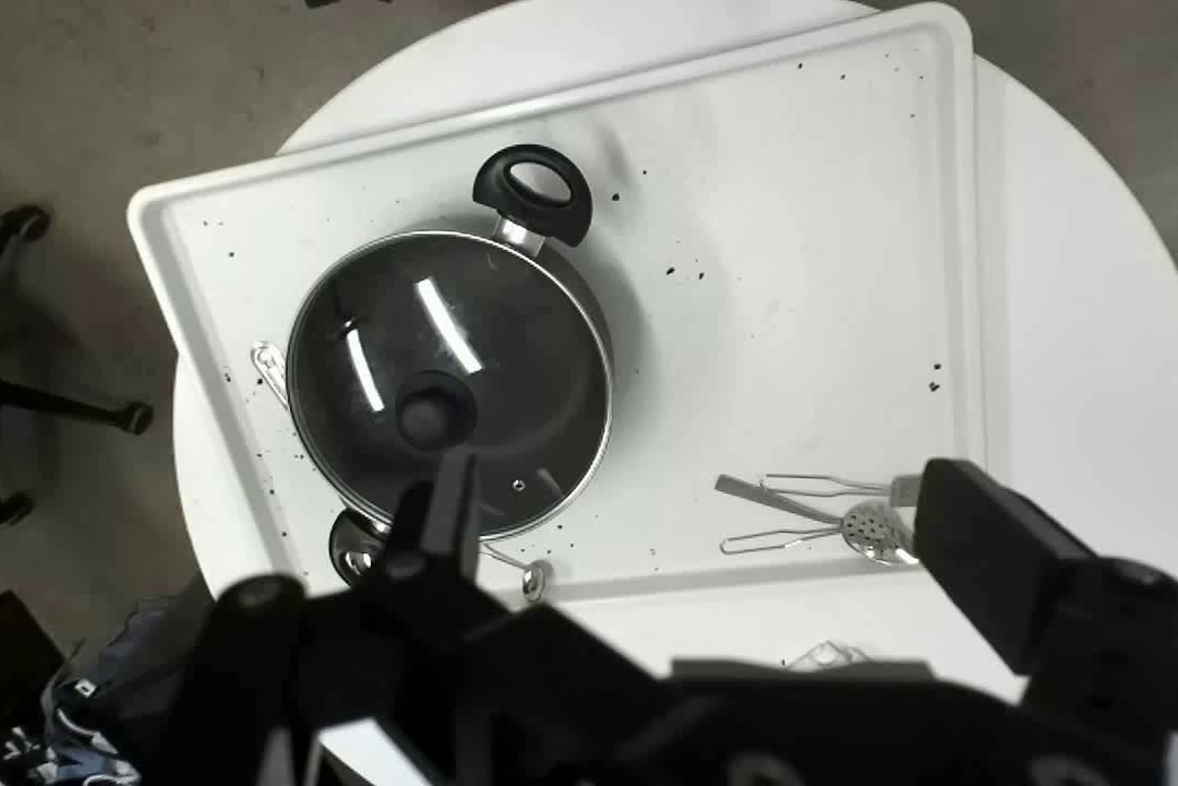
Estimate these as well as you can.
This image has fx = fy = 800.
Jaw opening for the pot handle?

2.1 in

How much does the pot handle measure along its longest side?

3.0 in

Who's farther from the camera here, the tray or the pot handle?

the tray

